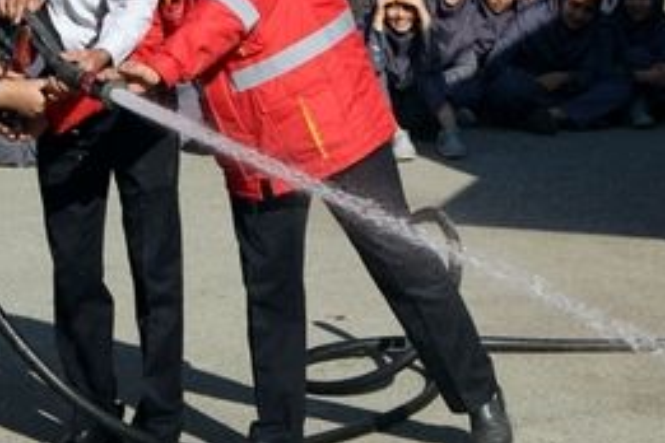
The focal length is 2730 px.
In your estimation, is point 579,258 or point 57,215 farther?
point 579,258

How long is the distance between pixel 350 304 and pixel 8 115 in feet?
8.00

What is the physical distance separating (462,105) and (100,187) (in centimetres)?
557

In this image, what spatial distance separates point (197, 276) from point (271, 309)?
242cm

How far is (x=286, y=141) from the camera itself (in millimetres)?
6931

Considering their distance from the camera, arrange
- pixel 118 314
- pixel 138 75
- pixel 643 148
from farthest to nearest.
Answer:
pixel 643 148
pixel 118 314
pixel 138 75

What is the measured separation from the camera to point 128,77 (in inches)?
264

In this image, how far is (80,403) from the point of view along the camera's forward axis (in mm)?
7083

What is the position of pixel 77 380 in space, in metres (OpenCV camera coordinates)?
(-0.69, 0.43, 7.36)

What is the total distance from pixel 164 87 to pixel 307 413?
140 cm

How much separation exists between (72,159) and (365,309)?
86.0 inches

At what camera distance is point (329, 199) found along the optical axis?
22.8 ft

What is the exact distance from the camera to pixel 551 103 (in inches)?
492

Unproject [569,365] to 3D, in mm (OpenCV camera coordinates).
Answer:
(719, 437, 8284)

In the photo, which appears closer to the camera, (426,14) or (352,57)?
(352,57)

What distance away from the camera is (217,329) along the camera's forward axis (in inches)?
346

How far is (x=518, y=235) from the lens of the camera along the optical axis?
1022 cm

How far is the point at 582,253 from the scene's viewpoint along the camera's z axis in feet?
32.4

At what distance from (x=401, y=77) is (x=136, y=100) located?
19.3 feet

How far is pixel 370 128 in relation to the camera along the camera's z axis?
7.03m

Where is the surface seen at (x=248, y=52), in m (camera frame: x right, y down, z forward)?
(-0.21, -0.43, 6.89)

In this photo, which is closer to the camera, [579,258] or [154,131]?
[154,131]

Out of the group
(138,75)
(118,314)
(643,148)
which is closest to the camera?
(138,75)
